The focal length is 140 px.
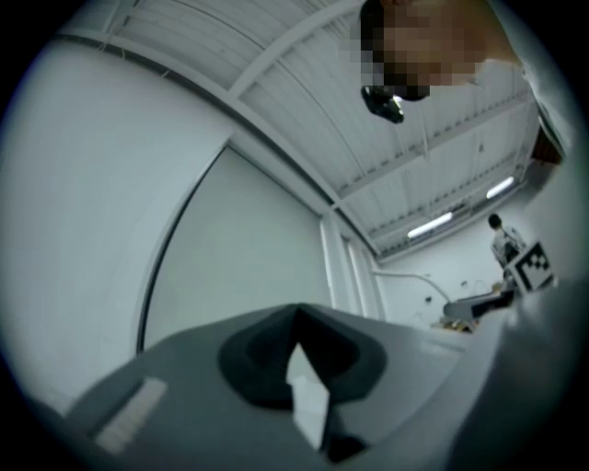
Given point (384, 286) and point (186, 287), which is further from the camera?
point (384, 286)

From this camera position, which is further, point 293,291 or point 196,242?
point 293,291

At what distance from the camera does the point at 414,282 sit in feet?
10.209

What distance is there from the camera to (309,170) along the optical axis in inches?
59.91

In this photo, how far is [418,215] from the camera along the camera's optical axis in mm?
2423

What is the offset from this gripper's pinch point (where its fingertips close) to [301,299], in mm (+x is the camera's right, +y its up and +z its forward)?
(46, -436, 889)

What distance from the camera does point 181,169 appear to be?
0.508m

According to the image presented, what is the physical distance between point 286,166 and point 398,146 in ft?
5.036

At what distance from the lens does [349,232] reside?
247.4 cm

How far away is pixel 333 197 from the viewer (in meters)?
1.879

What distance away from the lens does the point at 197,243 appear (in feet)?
1.962

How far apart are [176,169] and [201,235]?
34.2 cm

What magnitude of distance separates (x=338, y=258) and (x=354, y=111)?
165.9cm

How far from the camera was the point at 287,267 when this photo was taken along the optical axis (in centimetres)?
104.0

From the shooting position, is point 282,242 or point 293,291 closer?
point 293,291

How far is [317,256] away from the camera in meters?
1.493

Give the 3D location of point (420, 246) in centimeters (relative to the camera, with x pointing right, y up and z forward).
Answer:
(353.7, -33.1, 310.8)

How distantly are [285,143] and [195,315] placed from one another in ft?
4.992

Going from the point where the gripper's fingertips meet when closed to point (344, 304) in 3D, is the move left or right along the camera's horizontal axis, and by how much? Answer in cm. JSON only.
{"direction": "right", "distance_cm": 51.1}

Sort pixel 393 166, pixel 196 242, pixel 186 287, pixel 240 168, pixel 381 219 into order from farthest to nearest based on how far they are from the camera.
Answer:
1. pixel 381 219
2. pixel 393 166
3. pixel 240 168
4. pixel 196 242
5. pixel 186 287

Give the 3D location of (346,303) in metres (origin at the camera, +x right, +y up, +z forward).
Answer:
(0.538, -0.701, 1.298)

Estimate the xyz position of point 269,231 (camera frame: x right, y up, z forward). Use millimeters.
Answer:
(-192, 30, 1052)

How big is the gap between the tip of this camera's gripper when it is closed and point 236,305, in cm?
65.9

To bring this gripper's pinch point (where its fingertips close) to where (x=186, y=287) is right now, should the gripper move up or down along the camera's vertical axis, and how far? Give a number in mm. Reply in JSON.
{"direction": "down", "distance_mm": 168}

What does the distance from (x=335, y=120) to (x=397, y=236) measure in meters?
3.420

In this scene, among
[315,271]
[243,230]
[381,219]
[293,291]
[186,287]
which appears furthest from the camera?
[381,219]

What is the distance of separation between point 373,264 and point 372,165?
7.730ft
